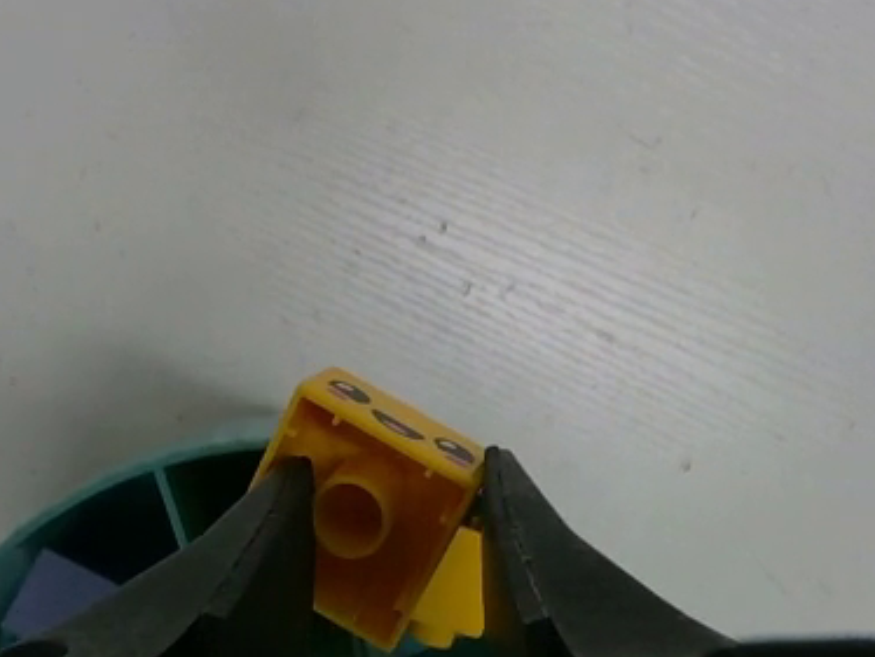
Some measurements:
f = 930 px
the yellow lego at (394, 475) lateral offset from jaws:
Left: 1 millimeter.
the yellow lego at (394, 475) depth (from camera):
148 millimeters.
